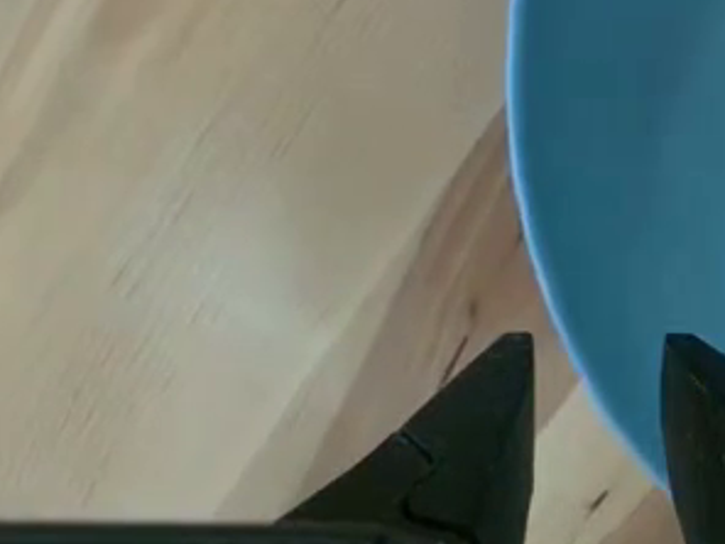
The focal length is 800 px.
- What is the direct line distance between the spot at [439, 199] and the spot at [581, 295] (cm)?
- 4 cm or so.
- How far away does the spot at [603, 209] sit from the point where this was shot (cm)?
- Close to 13 cm.
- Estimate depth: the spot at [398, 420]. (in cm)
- The depth is 16 cm.
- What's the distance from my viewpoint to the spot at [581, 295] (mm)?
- Approximately 123 mm.
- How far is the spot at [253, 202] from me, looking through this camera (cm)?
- Roughly 16 cm from the viewpoint.
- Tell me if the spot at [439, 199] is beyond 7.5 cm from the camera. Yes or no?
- Yes
